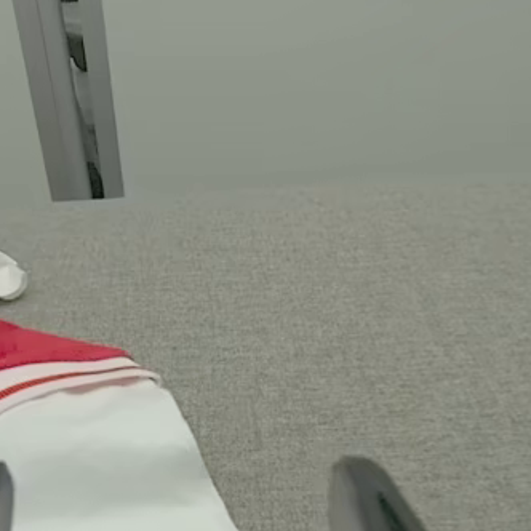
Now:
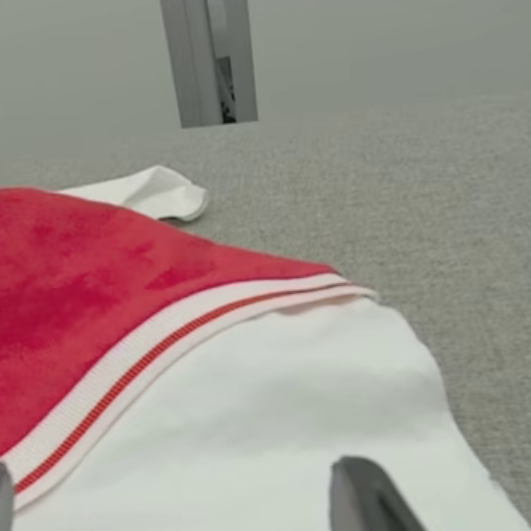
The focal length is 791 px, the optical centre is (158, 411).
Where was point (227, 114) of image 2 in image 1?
[95, 178]
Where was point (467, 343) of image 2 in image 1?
[235, 424]
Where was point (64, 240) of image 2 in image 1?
out of view
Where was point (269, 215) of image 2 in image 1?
[85, 295]
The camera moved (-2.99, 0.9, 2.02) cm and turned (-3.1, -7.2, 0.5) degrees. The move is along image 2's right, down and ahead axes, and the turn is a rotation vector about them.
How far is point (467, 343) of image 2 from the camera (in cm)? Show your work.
In image 1: (235, 424)
Lens distortion: small
Without the rotation = (235, 424) rotated by (3.1, 7.2, -0.5) degrees = (337, 380)
Shift in x = 337 - 467 = -130 px
Pixels from centre = 337 - 158 = 179 px
Depth = (focal length * move right - pixels from centre * move ahead) / shift = (791 * (-2.99) - 179 * 2.02) / (-130) = (-2365.09 - 361.58) / (-130) = -2726.67 / (-130) = 21.0 cm
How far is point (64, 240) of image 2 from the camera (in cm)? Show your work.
In image 1: out of view, so can't triangulate
Depth ≈ 21.7 cm
